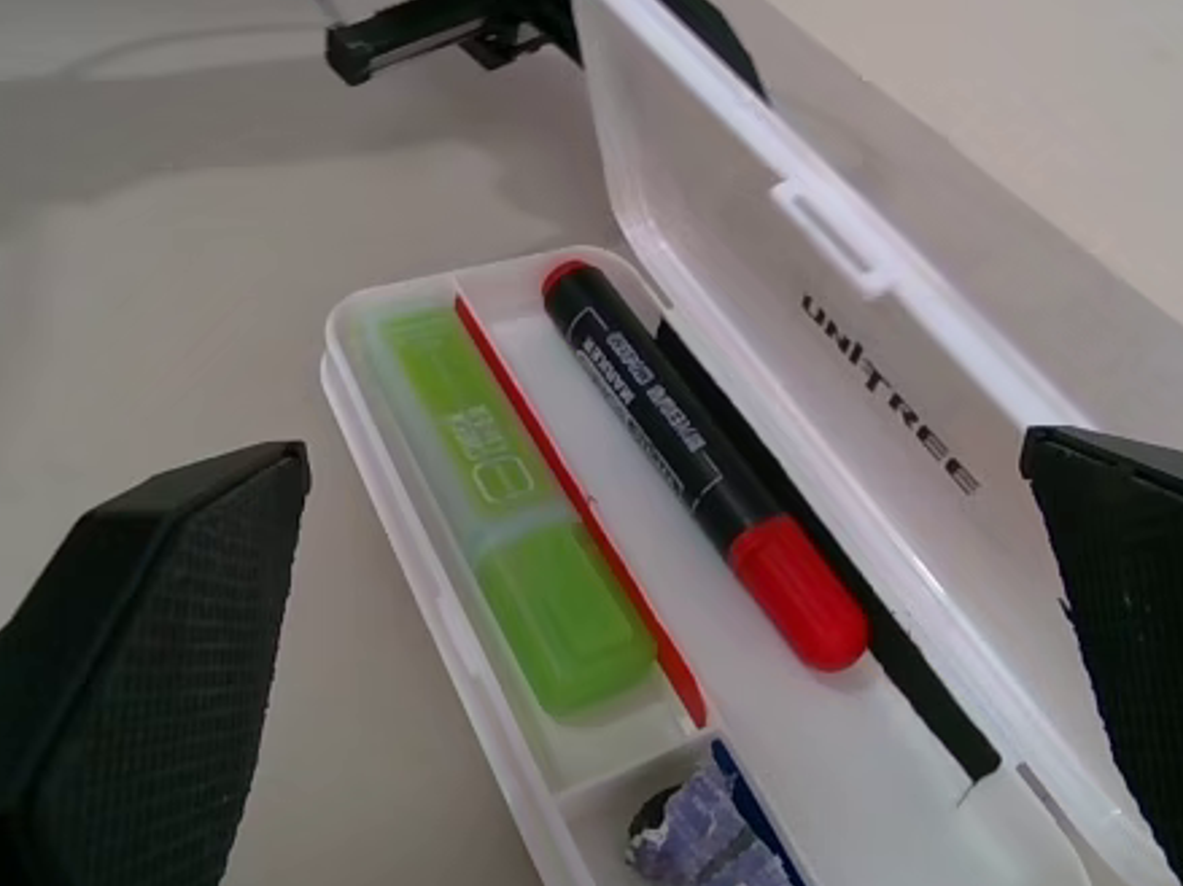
- Suppose the red marker located at (x=769, y=550) gets packed so it sits right over the lime-green marker located at (x=578, y=636). In the photo, does the red marker located at (x=769, y=550) move left or right?
- left
- If a divider were set up midway between the lime-green marker located at (x=578, y=636) and the red marker located at (x=769, y=550), which compartment would the lime-green marker located at (x=578, y=636) end up in, from the camera's view: right or left?
- left
